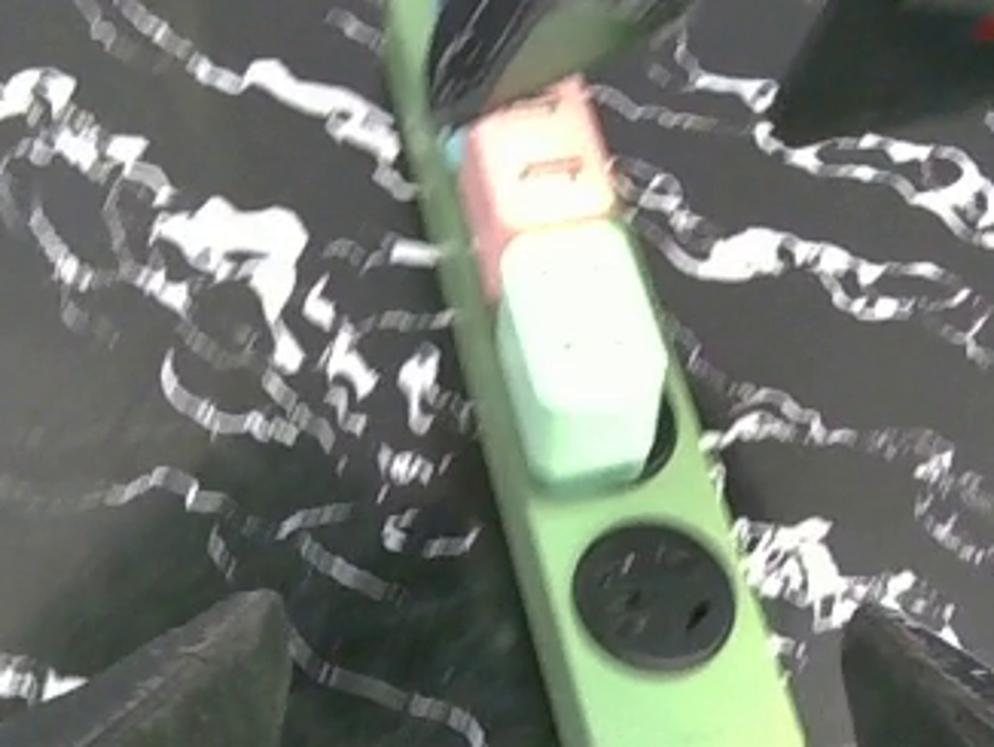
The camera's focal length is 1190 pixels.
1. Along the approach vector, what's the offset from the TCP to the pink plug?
The pink plug is 13.3 centimeters ahead.
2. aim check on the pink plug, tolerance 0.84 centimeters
no
